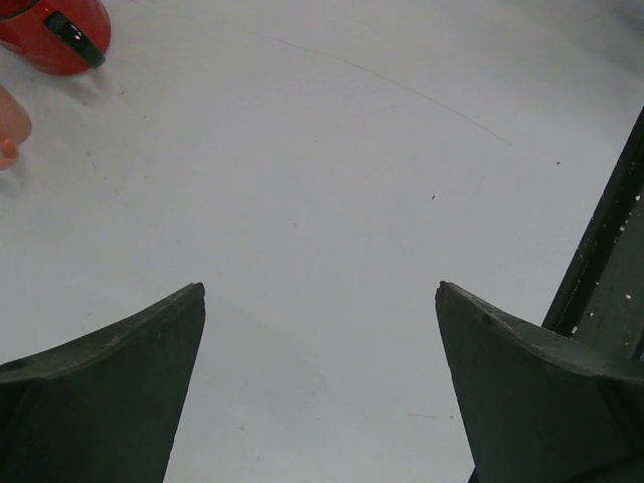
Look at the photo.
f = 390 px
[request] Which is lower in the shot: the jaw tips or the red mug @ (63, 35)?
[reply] the jaw tips
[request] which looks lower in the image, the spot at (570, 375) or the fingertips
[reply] the spot at (570, 375)
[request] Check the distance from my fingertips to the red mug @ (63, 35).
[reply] 28.0 cm
